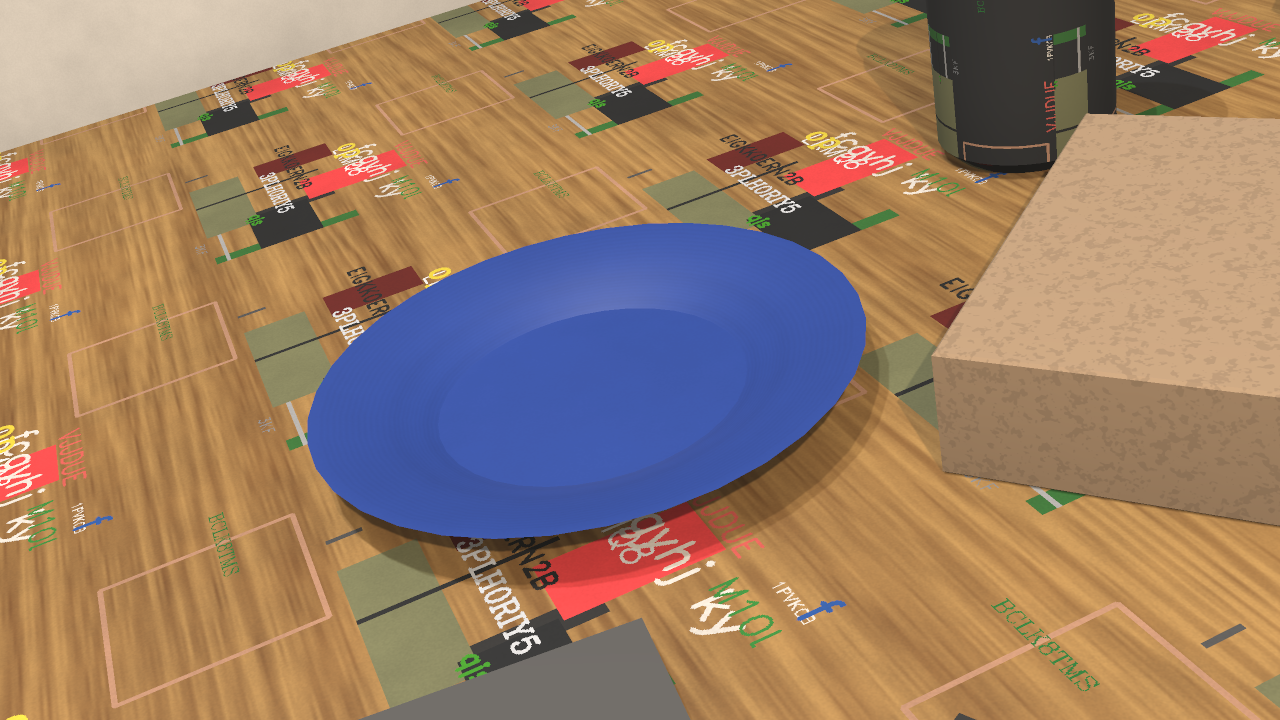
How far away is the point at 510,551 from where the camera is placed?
0.38 metres

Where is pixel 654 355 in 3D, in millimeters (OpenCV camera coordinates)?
(5, -1, 449)

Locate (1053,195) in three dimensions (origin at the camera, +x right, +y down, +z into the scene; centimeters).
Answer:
(12.2, -4.9, 41.5)

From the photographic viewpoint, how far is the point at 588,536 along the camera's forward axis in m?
0.38

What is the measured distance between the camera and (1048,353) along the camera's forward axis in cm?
34.7

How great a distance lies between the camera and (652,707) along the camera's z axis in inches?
12.42

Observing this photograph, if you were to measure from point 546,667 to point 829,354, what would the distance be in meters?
0.13

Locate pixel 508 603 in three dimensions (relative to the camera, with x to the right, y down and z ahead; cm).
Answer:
(-3.4, 6.3, 36.6)

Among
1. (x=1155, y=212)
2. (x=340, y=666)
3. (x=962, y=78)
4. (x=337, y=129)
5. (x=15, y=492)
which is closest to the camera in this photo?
(x=340, y=666)

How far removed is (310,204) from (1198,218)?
1.254 feet

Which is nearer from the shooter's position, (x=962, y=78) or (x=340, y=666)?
(x=340, y=666)

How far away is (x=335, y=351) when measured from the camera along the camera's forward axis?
1.646 ft

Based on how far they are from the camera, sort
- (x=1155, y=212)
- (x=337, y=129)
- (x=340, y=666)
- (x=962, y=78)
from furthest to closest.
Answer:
1. (x=337, y=129)
2. (x=962, y=78)
3. (x=1155, y=212)
4. (x=340, y=666)

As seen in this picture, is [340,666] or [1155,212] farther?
[1155,212]

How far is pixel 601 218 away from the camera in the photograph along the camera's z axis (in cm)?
55.3

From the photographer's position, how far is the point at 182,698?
359mm

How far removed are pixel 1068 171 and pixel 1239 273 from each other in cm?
7.8

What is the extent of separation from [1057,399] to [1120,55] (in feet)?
0.97

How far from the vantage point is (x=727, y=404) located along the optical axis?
1.369 feet

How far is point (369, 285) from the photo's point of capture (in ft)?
1.78

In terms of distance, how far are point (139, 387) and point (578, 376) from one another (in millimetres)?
172

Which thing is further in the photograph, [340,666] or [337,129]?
[337,129]

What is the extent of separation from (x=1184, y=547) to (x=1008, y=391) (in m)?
0.06
